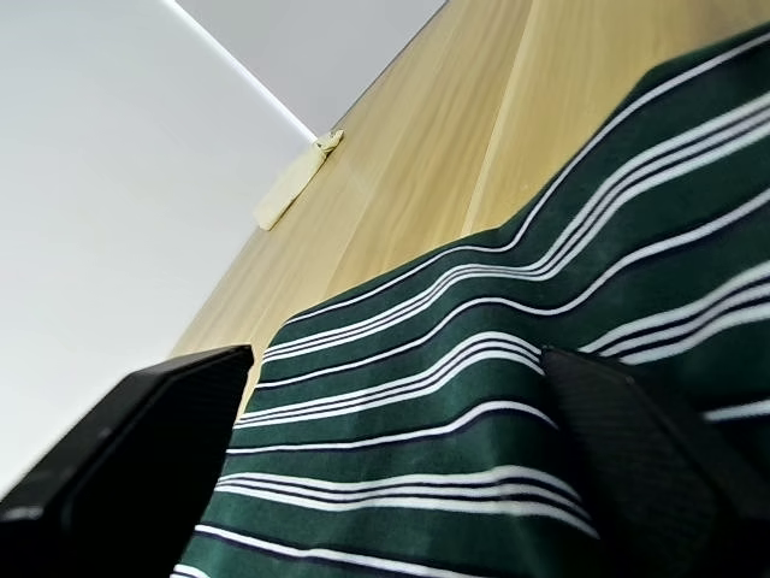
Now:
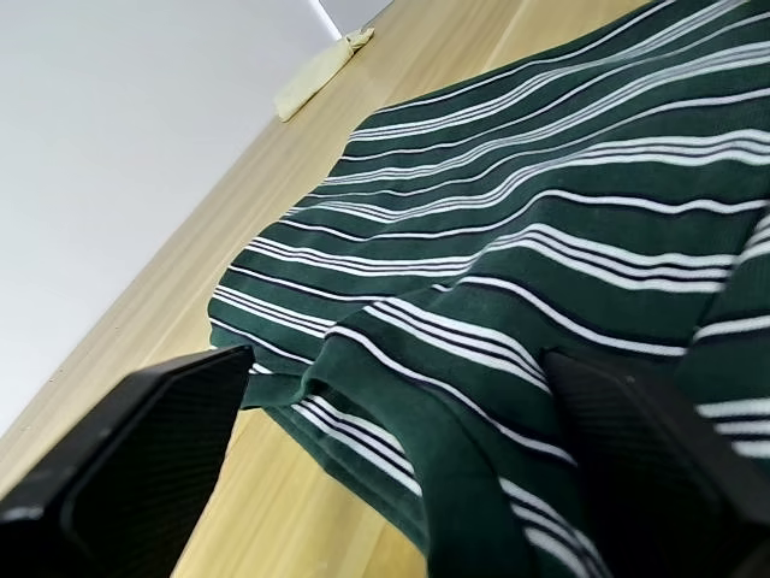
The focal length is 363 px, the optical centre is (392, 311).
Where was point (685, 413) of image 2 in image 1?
on the gripper
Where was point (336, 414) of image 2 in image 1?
out of view
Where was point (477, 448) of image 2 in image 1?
moved
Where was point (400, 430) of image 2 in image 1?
out of view
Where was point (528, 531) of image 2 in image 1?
moved
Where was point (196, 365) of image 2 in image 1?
on the gripper
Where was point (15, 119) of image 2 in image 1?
out of view
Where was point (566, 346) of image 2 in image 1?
on the gripper
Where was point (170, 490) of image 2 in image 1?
on the gripper
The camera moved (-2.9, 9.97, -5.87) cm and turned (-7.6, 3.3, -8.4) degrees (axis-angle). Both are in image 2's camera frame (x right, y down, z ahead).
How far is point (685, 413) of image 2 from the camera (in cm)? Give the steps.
In image 1: it moves with the camera, so can't triangulate
Depth by eye ≈ 5.8 cm
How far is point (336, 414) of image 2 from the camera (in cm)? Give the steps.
In image 1: out of view, so can't triangulate
Depth by eye ≈ 11.5 cm
